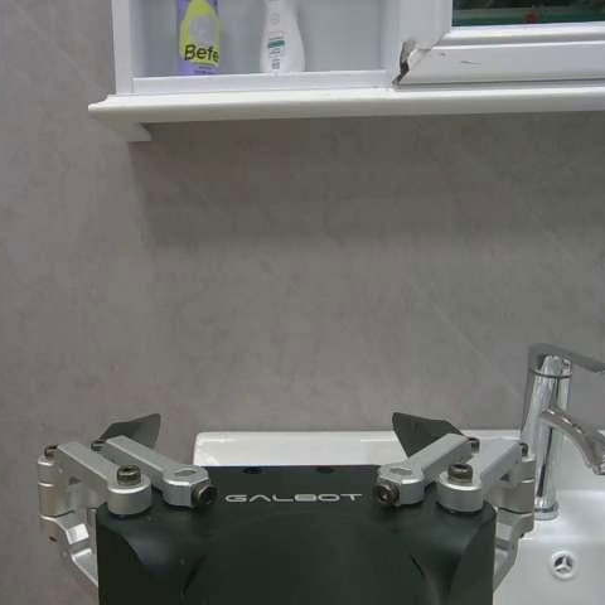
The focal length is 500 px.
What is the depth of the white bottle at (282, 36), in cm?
52.8
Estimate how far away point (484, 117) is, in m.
0.517
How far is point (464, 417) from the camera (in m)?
0.607
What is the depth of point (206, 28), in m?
0.495
